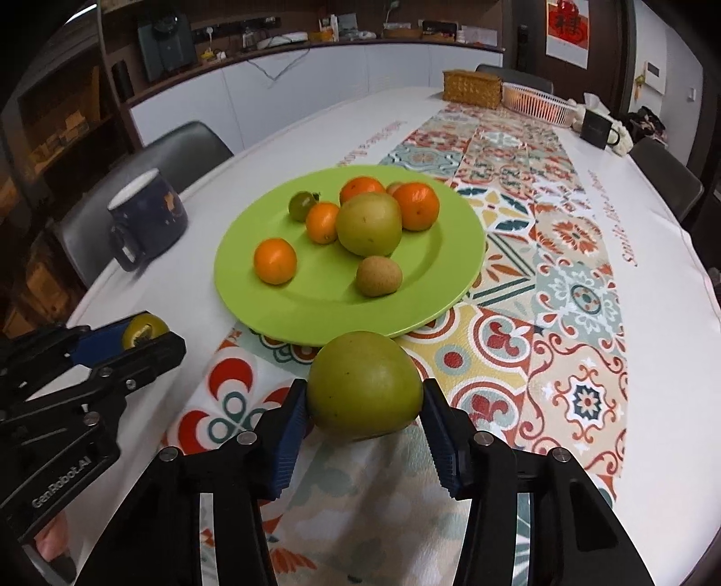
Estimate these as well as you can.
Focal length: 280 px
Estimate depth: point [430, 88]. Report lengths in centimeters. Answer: 75.3 cm
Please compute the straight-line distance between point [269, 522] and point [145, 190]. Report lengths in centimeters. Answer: 30.9 cm
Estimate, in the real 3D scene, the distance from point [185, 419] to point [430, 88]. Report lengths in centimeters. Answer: 112.8 cm
